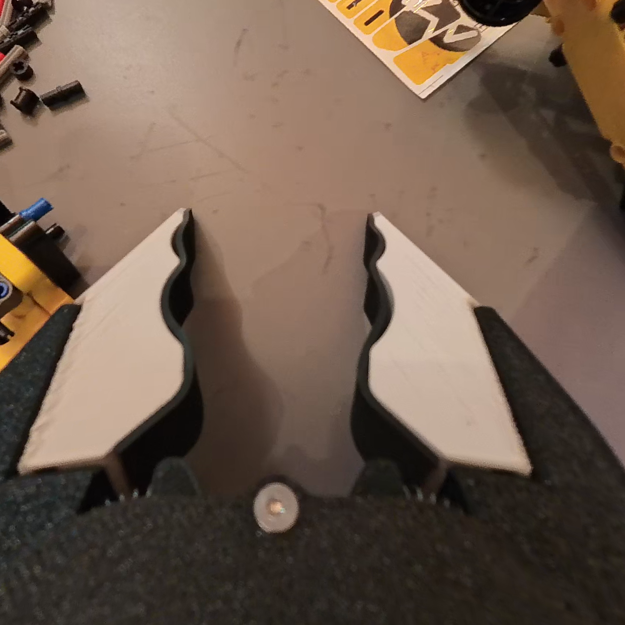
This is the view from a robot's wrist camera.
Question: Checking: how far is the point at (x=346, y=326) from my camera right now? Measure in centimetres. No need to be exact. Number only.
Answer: 15

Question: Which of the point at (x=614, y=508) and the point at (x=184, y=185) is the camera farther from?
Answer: point at (x=184, y=185)

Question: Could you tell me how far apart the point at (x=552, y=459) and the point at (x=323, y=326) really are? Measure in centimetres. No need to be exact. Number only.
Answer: 9

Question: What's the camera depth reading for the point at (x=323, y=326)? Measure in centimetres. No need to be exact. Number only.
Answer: 15

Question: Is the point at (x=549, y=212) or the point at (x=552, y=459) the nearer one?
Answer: point at (x=552, y=459)

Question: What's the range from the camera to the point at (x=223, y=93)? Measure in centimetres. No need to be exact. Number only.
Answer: 15

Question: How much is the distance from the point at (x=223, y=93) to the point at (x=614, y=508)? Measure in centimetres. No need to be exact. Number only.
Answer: 17

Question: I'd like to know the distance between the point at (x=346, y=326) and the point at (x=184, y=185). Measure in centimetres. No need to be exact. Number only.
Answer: 8

